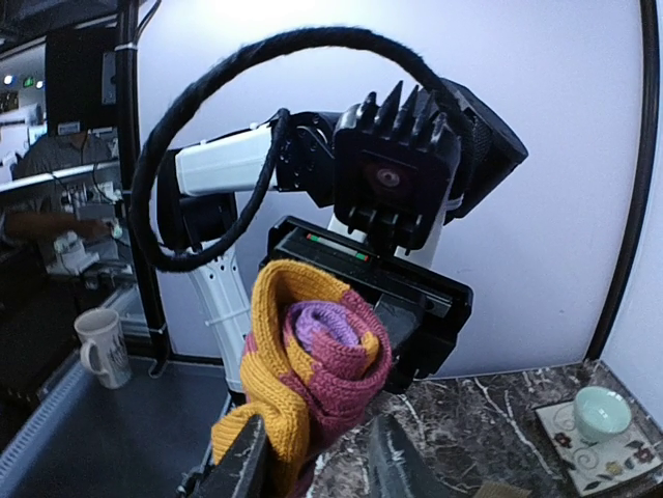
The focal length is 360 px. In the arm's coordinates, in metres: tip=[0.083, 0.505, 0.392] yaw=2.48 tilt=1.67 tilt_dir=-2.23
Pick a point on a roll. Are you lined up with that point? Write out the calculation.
Roll: at (321, 363)
Going straight down, the gripper lands at: (322, 430)
Offset right in the image ≈ -0.001 m
Offset up in the image ≈ 0.007 m
Image right, in the arm's axes = (cos(yaw), sin(yaw)) = (cos(2.48), sin(2.48)) = (-0.789, 0.614)
Image up, in the arm's axes = (-sin(yaw), cos(yaw)) = (-0.614, -0.789)
Move = offset right · image right + offset up · image up = -0.001 · (-0.789, 0.614) + 0.007 · (-0.614, -0.789) = (-0.004, -0.006) m
Goal = tip + move = (0.083, 0.505) + (-0.004, -0.006) = (0.079, 0.499) m
Length of the move = √((-0.004)² + (-0.006)²) = 0.007 m
Lined up (within 0.02 m)? 0.007 < 0.02, so yes
